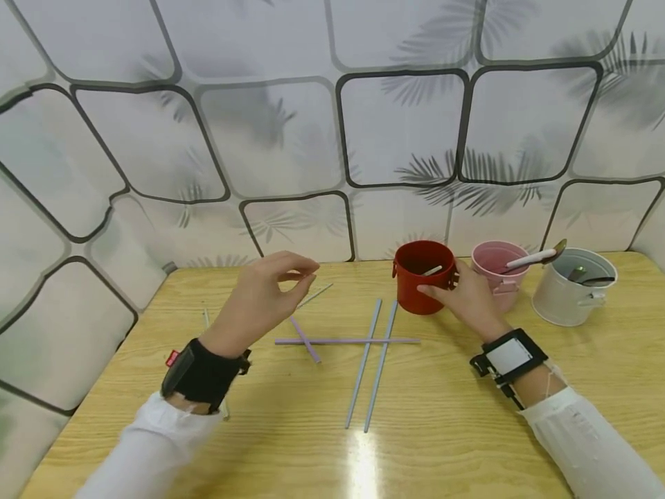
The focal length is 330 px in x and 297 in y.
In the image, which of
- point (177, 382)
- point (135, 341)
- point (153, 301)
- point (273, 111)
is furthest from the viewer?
point (153, 301)

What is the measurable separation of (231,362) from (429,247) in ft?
1.132

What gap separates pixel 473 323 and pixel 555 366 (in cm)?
11.2

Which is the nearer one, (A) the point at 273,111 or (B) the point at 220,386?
(B) the point at 220,386

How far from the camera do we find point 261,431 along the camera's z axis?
0.464 m

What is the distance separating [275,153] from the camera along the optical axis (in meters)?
0.536

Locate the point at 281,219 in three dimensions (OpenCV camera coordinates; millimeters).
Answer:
(-93, -61, 630)

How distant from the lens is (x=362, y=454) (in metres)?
0.421

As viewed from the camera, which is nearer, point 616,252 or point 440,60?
point 440,60

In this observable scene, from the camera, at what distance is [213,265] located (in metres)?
0.749

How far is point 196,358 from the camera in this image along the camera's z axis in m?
0.351

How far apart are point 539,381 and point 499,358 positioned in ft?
0.161

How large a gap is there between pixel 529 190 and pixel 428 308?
29.6cm

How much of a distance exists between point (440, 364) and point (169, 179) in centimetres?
54.2

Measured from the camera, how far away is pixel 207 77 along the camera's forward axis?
460 mm

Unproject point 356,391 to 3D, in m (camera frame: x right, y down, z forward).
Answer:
(0.035, 0.230, 0.484)

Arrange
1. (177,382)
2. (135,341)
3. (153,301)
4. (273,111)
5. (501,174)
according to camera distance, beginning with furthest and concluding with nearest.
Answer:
(153,301), (135,341), (501,174), (273,111), (177,382)

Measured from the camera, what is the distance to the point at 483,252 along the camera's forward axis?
56.1cm

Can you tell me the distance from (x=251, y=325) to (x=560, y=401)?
0.356 meters

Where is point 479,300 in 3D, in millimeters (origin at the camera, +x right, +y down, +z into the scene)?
(204, 79, 441)

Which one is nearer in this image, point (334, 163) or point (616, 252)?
point (334, 163)

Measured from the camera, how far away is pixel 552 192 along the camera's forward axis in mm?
559

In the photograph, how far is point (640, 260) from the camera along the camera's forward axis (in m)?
0.604
